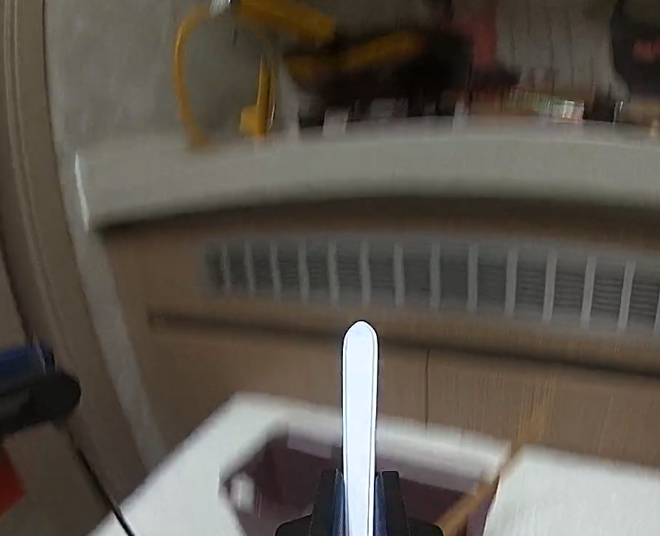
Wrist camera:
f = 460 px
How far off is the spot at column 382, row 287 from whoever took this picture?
Approximately 47.3 centimeters.

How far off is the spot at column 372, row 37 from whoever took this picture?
Approximately 55.4 centimeters.

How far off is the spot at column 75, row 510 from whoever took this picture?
Approximately 64.9 centimeters.

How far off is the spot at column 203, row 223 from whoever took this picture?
Approximately 56.3 centimeters.

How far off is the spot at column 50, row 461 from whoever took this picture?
Approximately 62.2 centimeters.

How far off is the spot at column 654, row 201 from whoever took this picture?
Approximately 30.3 centimeters.

